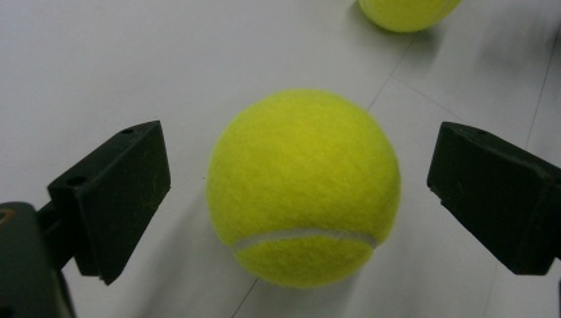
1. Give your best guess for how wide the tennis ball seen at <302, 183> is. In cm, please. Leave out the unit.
5.8
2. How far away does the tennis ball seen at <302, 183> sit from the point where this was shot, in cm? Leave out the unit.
7.1
